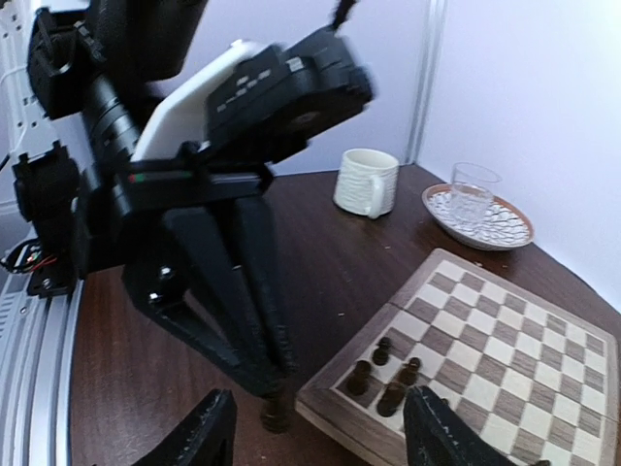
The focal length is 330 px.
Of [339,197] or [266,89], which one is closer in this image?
[266,89]

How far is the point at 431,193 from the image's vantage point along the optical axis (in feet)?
1.841

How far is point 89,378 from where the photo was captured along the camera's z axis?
0.234 metres

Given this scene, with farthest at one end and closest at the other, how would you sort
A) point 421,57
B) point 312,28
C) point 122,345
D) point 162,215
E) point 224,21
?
point 421,57 → point 312,28 → point 224,21 → point 122,345 → point 162,215

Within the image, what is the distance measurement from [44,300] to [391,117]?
2.544 ft

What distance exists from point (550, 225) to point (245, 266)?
59.0 cm

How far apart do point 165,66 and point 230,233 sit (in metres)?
0.092

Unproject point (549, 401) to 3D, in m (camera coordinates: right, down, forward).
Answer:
(0.217, 0.158, 0.222)

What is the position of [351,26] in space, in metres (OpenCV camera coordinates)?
(0.075, -0.422, 0.590)

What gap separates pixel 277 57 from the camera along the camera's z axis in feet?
0.276

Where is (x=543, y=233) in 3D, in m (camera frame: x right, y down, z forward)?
(0.428, 0.005, 0.515)

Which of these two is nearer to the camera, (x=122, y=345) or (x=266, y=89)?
(x=266, y=89)

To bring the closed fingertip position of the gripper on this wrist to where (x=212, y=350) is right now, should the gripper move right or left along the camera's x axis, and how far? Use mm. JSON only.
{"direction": "left", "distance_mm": 45}

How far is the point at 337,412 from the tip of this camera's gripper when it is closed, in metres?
0.157

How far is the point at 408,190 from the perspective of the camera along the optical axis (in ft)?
2.107

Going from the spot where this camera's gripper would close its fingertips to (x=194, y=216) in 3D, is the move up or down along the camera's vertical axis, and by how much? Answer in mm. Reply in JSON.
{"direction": "up", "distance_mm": 60}

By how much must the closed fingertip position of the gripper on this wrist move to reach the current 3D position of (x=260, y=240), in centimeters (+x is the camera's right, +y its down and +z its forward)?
(-2.5, -5.0, 4.9)

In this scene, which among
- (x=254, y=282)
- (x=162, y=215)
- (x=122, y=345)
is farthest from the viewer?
(x=122, y=345)

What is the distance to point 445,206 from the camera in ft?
1.855

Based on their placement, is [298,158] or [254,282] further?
[298,158]

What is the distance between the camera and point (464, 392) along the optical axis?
23.9 cm

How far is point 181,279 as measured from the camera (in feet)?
0.390

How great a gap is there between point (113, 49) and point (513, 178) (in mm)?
660

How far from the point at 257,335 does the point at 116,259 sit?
0.227 ft

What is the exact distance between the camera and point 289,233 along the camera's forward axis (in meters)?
0.471

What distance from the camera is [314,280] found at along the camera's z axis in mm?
391

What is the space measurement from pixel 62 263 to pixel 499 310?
542mm
